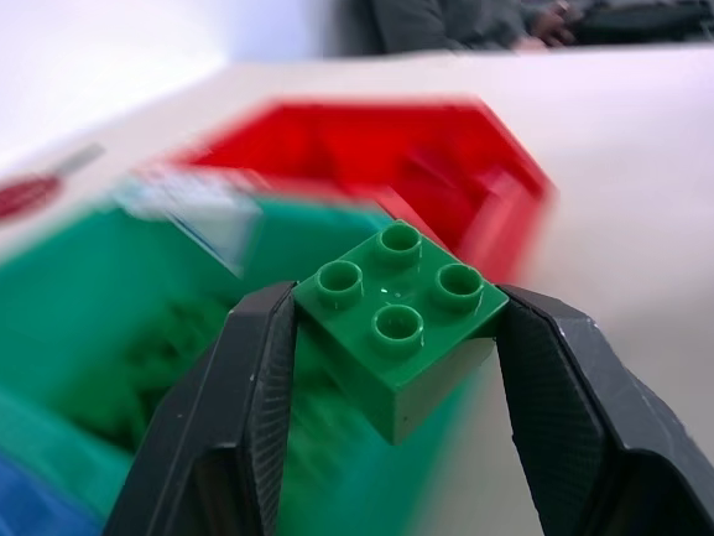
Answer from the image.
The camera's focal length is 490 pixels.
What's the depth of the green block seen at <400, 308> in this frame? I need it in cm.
9 centimetres
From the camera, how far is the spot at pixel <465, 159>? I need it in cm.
28 centimetres
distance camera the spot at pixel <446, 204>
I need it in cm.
27 centimetres
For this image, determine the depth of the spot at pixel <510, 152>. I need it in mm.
260 millimetres
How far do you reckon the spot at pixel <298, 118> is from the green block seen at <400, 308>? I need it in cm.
27 centimetres
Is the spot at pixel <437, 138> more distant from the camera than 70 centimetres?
no
